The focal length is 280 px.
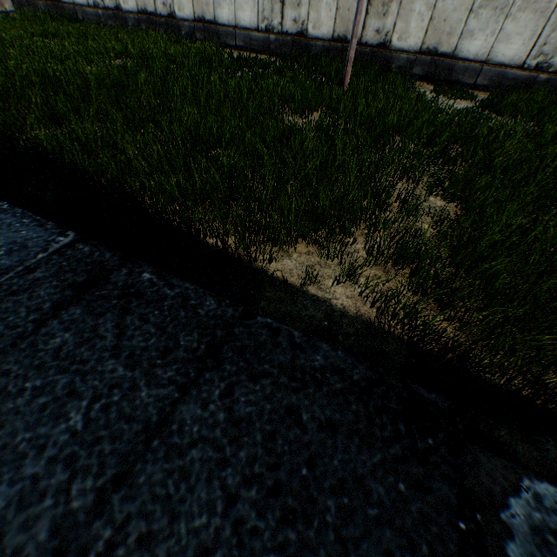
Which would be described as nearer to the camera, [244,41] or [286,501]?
[286,501]

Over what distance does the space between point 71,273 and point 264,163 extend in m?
3.88

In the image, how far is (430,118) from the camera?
752 cm

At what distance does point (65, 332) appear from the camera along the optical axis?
7.45 feet

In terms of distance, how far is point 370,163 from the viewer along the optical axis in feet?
18.9

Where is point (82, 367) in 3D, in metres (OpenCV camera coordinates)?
(-1.47, 0.67, 2.08)

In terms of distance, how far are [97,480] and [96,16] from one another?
2387 centimetres

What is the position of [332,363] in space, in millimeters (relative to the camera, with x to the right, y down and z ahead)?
(425, 674, 2213)

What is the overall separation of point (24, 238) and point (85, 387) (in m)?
2.09

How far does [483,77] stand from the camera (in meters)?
10.8

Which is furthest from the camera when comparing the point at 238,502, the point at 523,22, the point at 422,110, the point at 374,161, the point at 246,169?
the point at 523,22

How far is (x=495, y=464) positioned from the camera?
222 cm

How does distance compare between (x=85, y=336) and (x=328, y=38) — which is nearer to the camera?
(x=85, y=336)

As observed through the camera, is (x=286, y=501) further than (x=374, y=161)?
No

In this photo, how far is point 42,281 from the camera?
261cm

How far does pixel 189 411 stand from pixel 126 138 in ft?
19.0

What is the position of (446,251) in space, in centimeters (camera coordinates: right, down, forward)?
(211, -34, 350)

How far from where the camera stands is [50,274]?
2.68 m

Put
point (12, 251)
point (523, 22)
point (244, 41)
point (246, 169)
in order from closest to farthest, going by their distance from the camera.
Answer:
point (12, 251) < point (246, 169) < point (523, 22) < point (244, 41)

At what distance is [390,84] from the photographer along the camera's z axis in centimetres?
994

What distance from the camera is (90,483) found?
5.33 feet

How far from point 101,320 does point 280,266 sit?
222 centimetres

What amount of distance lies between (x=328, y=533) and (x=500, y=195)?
5838 mm
